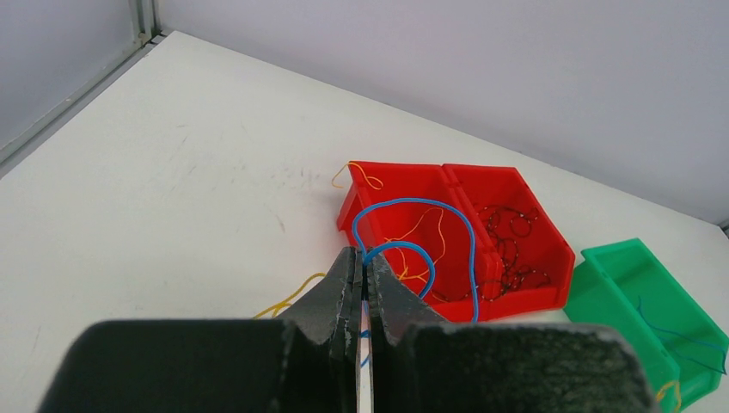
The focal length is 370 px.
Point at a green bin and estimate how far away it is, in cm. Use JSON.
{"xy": [634, 277], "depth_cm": 48.2}
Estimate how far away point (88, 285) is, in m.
0.315
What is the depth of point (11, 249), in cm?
31.5
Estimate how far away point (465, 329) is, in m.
0.033
